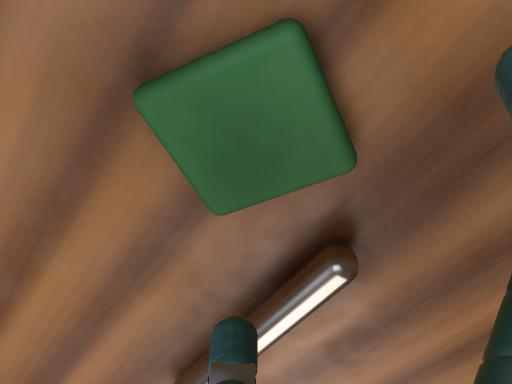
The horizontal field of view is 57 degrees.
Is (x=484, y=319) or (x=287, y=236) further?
(x=484, y=319)

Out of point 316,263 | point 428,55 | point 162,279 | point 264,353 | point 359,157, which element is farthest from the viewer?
point 264,353

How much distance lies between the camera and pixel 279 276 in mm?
208

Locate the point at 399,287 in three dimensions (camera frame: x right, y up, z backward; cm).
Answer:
(6.4, -4.3, -21.2)

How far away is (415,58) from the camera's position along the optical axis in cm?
14.2

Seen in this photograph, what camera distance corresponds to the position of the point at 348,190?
0.578ft

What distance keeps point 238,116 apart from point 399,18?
5.4 cm

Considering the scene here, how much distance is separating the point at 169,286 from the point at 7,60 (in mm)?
114

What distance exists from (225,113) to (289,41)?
0.029 m

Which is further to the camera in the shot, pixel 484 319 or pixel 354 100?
pixel 484 319

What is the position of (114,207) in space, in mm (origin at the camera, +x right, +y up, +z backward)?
(-55, -6, -184)

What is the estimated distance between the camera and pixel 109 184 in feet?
0.578

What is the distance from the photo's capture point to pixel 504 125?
0.157 m

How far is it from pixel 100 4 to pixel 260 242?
106 mm

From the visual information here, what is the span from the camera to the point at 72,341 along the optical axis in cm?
24.4

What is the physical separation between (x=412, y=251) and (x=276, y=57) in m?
0.107

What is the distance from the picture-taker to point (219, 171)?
159 mm

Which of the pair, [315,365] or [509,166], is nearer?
[509,166]

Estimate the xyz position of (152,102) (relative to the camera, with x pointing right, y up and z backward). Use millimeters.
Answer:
(-31, 27, -142)

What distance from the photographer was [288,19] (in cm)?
13.0

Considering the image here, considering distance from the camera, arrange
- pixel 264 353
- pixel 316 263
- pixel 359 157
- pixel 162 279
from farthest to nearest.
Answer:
pixel 264 353
pixel 162 279
pixel 316 263
pixel 359 157

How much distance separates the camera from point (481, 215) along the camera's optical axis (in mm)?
183

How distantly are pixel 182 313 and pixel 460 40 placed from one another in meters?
0.165
